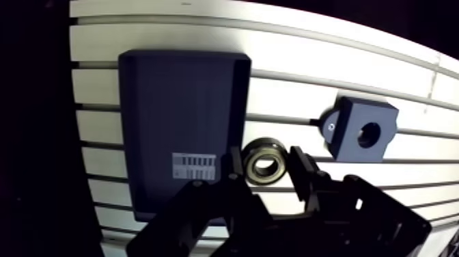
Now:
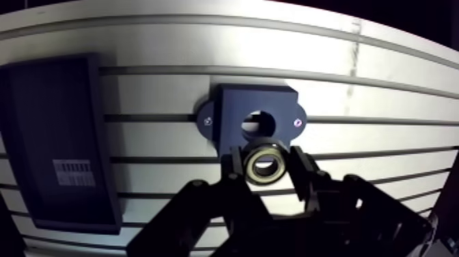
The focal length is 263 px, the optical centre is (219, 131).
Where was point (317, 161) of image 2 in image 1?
[394, 165]
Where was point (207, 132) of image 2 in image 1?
[328, 136]
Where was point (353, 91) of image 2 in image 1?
[427, 110]
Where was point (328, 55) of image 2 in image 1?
[416, 81]
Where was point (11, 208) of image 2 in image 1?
[98, 200]
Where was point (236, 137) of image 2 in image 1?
[353, 142]
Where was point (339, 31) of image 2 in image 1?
[424, 61]
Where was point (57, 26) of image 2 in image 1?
[199, 21]
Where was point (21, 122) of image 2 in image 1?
[141, 113]
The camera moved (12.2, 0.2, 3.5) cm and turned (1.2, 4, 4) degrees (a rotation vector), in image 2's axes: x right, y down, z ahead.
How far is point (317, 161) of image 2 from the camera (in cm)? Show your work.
Same point in image 1: (394, 165)
Lens distortion: too large to triangulate
Depth by eye ≈ 31.3 cm
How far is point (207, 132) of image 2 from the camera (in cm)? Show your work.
Same point in image 1: (328, 136)
Lens distortion: too large to triangulate
Depth by eye ≈ 26.7 cm
